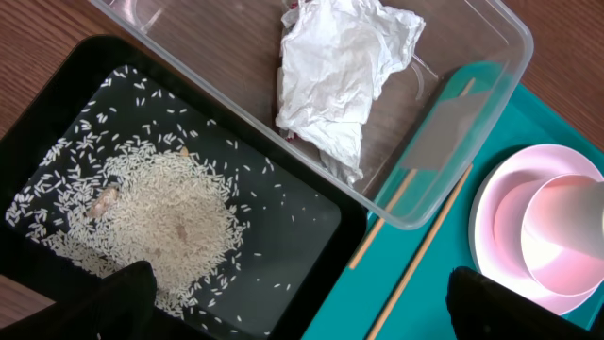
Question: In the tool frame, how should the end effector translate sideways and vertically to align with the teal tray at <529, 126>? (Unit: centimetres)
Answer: Right by 25.9 centimetres; down by 3.4 centimetres.

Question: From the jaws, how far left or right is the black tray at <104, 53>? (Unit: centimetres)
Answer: Left by 16.2 centimetres.

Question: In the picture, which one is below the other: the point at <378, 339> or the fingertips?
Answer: The point at <378, 339>.

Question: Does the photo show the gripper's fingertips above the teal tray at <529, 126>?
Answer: Nope.

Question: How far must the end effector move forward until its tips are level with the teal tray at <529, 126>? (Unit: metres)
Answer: About 0.264 metres.

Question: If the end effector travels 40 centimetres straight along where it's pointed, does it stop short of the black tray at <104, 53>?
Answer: Nope.

